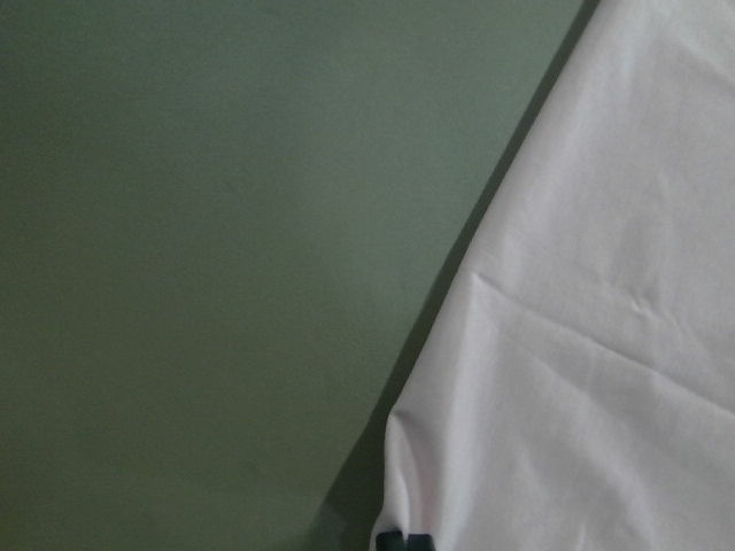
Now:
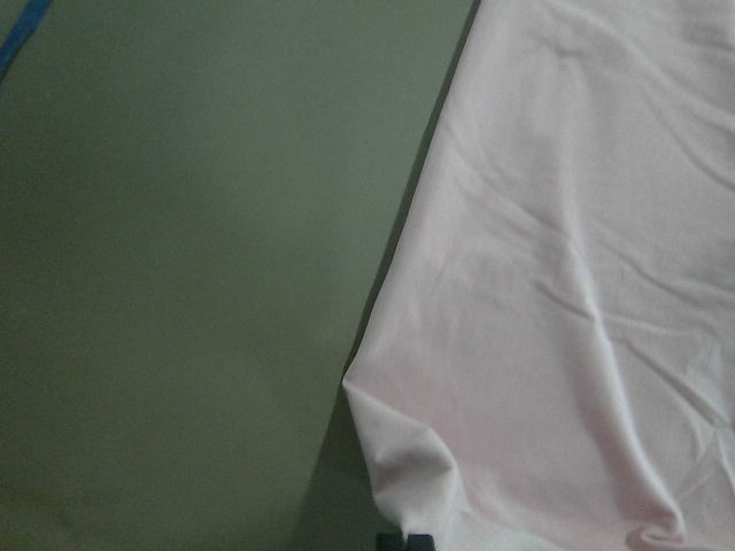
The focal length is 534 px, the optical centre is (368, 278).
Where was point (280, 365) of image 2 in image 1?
[299, 301]
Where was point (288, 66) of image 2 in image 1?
out of view
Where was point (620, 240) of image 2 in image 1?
out of view
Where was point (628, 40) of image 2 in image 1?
out of view
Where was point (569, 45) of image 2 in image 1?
out of view
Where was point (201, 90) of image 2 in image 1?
out of view
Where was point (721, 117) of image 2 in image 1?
out of view
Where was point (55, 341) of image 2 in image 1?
out of view
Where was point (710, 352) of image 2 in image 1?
out of view
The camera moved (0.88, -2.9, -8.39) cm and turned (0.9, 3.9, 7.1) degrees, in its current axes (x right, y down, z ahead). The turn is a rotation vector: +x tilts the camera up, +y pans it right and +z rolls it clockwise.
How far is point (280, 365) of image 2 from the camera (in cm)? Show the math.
In image 1: (299, 301)
Lens distortion: small
Without the rotation = (299, 301) rotated by (-0.9, -3.9, -7.1) degrees = (266, 320)
Parallax in y = 320 - 365 = -45 px
Pixels from centre = 320 - 278 = 42 px
Depth = (focal length × move down - pixels from centre × move ahead) / parallax = (534 × (-2.9) - 42 × (-8.39)) / (-45) = (-1548.6 - (-352.38)) / (-45) = -1196.22 / (-45) = 26.6 cm
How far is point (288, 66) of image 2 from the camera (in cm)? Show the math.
In image 1: out of view, so can't triangulate
Depth ≈ 28.7 cm
